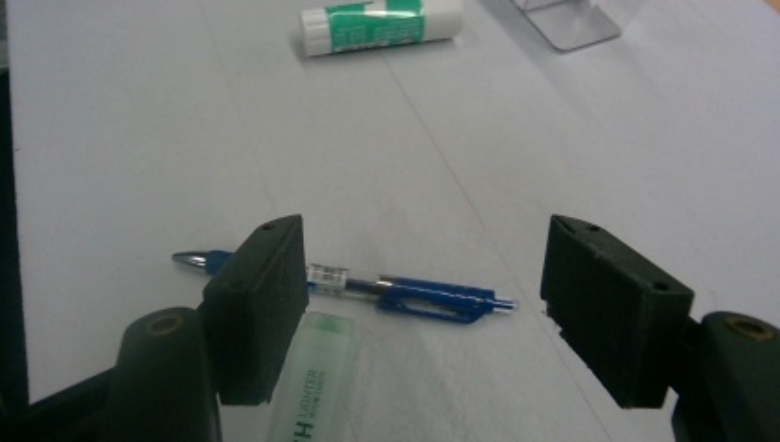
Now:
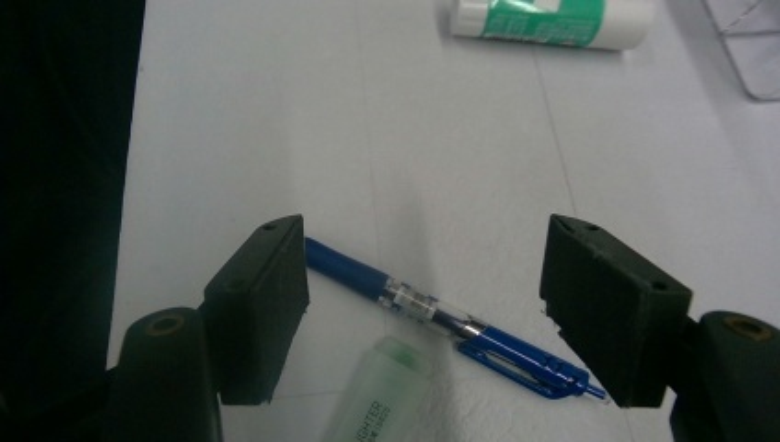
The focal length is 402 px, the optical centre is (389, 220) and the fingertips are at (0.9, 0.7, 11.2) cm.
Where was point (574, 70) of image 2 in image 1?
[419, 61]
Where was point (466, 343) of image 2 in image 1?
[381, 298]
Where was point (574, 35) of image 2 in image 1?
[407, 33]
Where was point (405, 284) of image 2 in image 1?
[315, 264]
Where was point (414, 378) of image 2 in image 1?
[343, 340]
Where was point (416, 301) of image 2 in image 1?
[327, 273]
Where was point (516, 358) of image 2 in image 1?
[429, 296]
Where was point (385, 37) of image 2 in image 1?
[250, 72]
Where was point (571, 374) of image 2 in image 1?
[478, 296]
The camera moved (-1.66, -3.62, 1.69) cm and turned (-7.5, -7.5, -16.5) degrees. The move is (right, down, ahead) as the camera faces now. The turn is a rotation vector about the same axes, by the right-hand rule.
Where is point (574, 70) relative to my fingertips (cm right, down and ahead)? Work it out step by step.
Match in image 1: (419, 61)
Lens distortion: small
Corrected for the turn = (419, 61) rotated by (7.5, 7.5, 16.5) degrees = (532, 17)
Disparity in y = 17 - 70 = -53 px
Pixels from centre = 17 - 220 = -203 px
Depth = (focal length * move down - pixels from centre * move ahead) / disparity = (402 * (-3.62) - (-203) * 1.69) / (-53) = (-1455.24 - (-343.07)) / (-53) = -1112.17 / (-53) = 21.0 cm
Right of the camera ≈ 9.9 cm
Down from the camera ≈ -7.9 cm
From the fingertips = (right, down, depth) - fingertips = (9.9, -7.9, 21.0) - (0.9, 0.7, 11.2) = (9.0, -8.6, 9.8) cm
Between the fingers? no
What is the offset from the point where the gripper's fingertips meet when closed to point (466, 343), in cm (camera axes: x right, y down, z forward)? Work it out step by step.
Match in image 1: (381, 298)
Lens distortion: small
Corrected for the turn = (381, 298) rotated by (7.5, 7.5, 16.5) degrees = (419, 247)
Disparity in y = 247 - 343 = -96 px
Pixels from centre = 247 - 220 = 27 px
Depth = (focal length * move down - pixels from centre * move ahead) / disparity = (402 * (-3.62) - 27 * 1.69) / (-96) = (-1455.24 - 45.63) / (-96) = -1500.87 / (-96) = 15.6 cm
Right of the camera = (x - centre x) * depth / focal length = (466 - 389) * 15.6 / 402 = 3.0 cm
Down from the camera = (y - centre y) * depth / focal length = (343 - 220) * 15.6 / 402 = 4.8 cm
From the fingertips = (right, down, depth) - fingertips = (3.0, 4.8, 15.6) - (0.9, 0.7, 11.2) = (2.1, 4.1, 4.4) cm
Between the fingers? no
